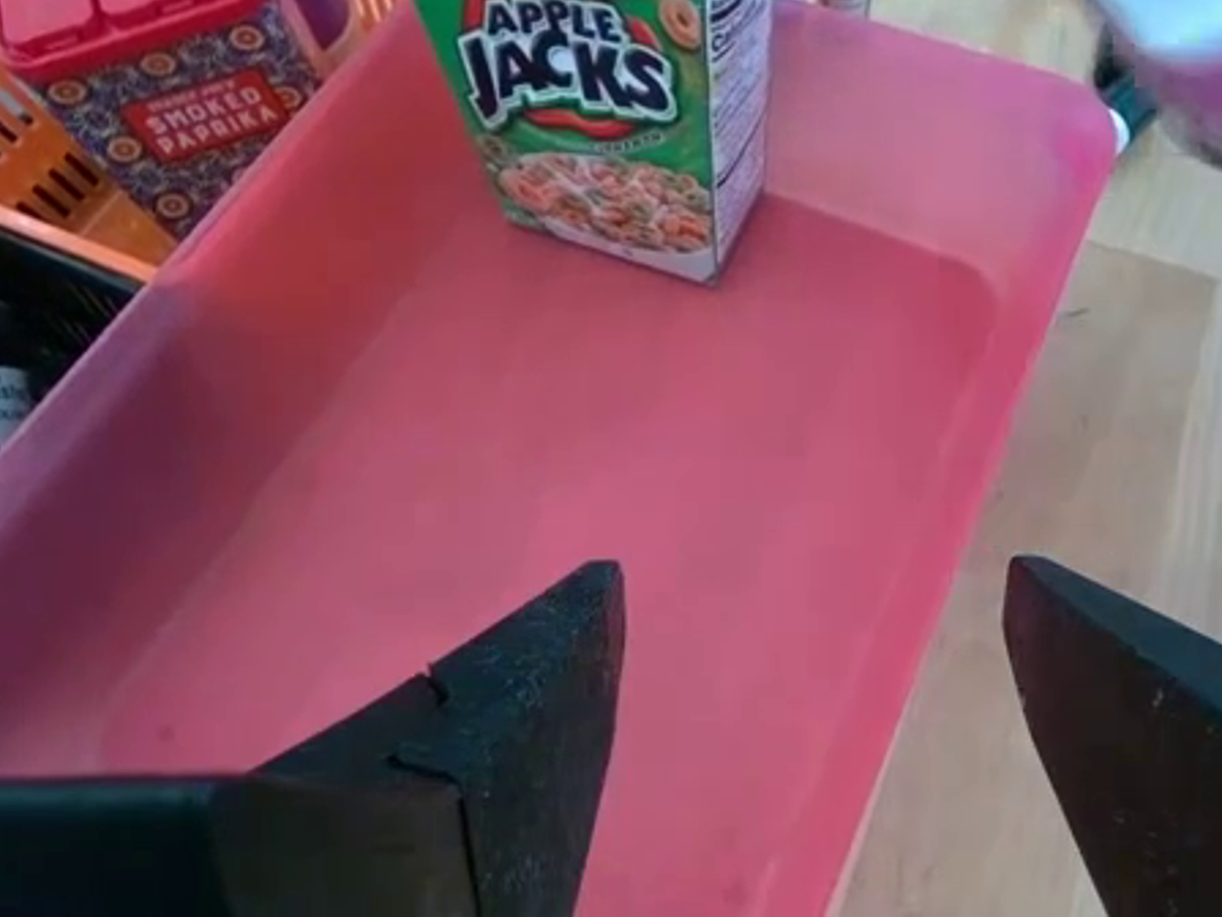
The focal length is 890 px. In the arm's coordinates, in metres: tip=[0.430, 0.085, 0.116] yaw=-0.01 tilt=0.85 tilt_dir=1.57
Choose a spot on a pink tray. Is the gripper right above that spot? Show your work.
Pink tray: at (407, 408)
Where the gripper would land: (774, 748)
Offset right in the picture ≈ -0.104 m
Offset up in the picture ≈ 0.092 m
Picture right, in the arm's axes = (cos(yaw), sin(yaw)) = (cos(-0.01), sin(-0.01)) = (1.000, -0.010)
Picture up, in the arm's axes = (-sin(yaw), cos(yaw)) = (0.010, 1.000)
Move = offset right × picture right + offset up × picture up = -0.104 × (1.000, -0.010) + 0.092 × (0.010, 1.000) = (-0.103, 0.093) m
Goal = tip + move = (0.430, 0.085) + (-0.103, 0.093) = (0.327, 0.178) m
Length of the move = √((-0.103)² + 0.093²) = 0.139 m
Lined up (within 0.02 m)? 0.139 ≥ 0.02, so no
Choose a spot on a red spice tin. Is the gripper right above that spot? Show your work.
Red spice tin: at (148, 20)
Where the gripper would land: (774, 748)
Offset right in the picture ≈ -0.152 m
Offset up in the picture ≈ 0.152 m
Picture right, in the arm's axes = (cos(yaw), sin(yaw)) = (cos(-0.01), sin(-0.01)) = (1.000, -0.010)
Picture up, in the arm's axes = (-sin(yaw), cos(yaw)) = (0.010, 1.000)
Move = offset right × picture right + offset up × picture up = -0.152 × (1.000, -0.010) + 0.152 × (0.010, 1.000) = (-0.150, 0.154) m
Goal = tip + move = (0.430, 0.085) + (-0.150, 0.154) = (0.280, 0.239) m
Length of the move = √((-0.150)² + 0.154²) = 0.215 m
Lined up (within 0.02 m)? 0.215 ≥ 0.02, so no
